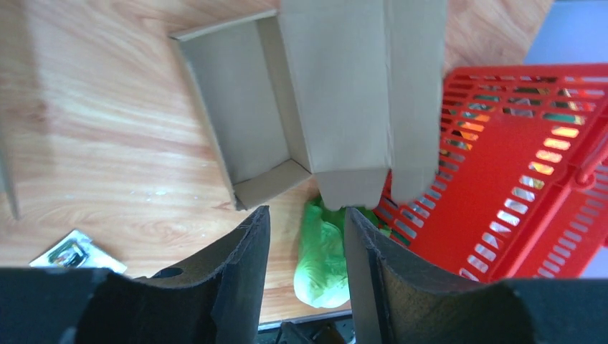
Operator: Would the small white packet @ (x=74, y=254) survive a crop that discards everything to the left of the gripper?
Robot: no
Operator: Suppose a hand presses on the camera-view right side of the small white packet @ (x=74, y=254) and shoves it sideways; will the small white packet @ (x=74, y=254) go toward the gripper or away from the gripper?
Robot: away from the gripper
